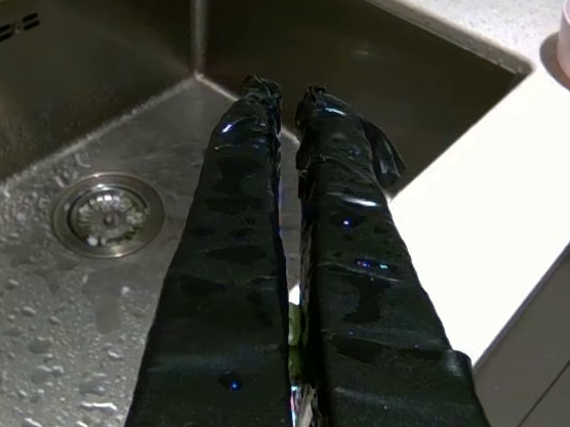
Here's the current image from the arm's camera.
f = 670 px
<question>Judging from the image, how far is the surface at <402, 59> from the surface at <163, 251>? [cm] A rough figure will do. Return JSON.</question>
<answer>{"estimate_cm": 30}</answer>
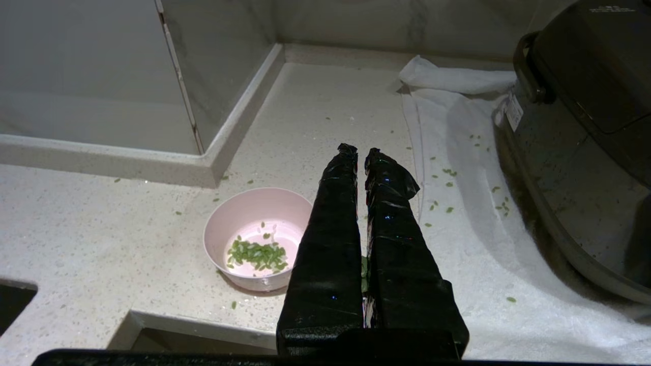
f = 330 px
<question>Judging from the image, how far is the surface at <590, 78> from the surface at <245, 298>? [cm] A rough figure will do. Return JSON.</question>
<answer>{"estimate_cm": 39}</answer>
